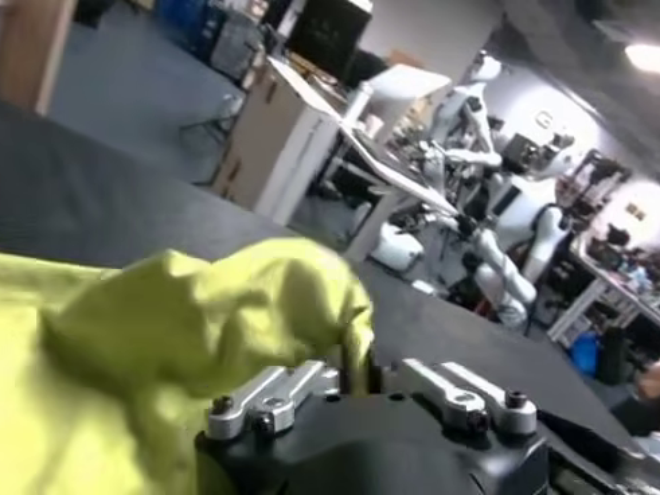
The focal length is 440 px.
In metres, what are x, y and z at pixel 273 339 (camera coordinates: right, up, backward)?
(-0.035, -0.058, -0.280)

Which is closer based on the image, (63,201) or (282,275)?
(282,275)

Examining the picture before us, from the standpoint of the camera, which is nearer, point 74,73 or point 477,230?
point 477,230

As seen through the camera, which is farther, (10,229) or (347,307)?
(10,229)

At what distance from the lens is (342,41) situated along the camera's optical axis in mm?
2076

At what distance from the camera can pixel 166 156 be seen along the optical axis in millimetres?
2937

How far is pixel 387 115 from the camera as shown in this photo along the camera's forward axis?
2519 mm

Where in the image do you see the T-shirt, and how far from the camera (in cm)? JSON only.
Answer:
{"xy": [109, 336], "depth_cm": 28.7}

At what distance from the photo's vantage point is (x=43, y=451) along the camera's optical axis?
0.783 ft

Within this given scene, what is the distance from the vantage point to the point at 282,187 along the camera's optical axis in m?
1.275

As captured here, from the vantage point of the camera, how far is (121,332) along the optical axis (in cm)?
28.5

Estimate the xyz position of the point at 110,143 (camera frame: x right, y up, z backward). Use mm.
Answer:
(-1331, 633, -2703)

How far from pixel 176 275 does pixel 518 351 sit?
61.5 centimetres

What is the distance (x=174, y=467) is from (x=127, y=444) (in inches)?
1.25

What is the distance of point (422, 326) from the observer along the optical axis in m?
0.619

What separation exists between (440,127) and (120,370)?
2882 millimetres

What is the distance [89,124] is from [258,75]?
5.364ft

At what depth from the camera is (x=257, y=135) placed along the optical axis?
1.486 m
